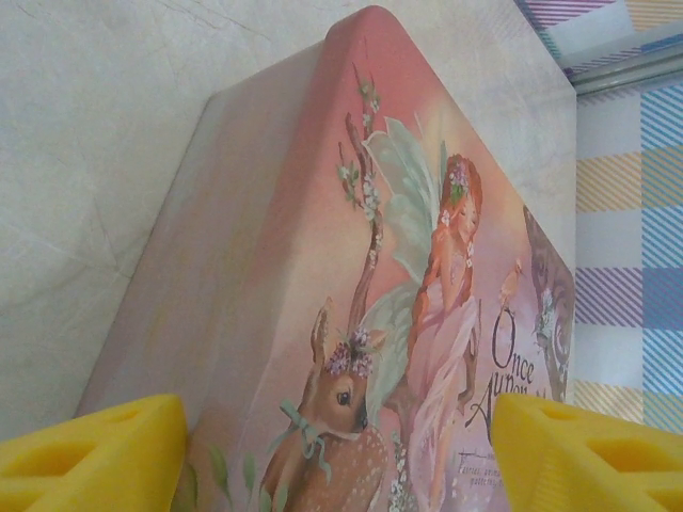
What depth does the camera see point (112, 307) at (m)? 0.147 m
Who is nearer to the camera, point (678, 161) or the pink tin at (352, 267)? the pink tin at (352, 267)
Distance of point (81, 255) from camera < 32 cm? yep
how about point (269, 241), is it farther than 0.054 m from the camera yep
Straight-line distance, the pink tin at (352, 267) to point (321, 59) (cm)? 6.0 cm
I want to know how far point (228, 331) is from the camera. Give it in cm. 9.7 cm
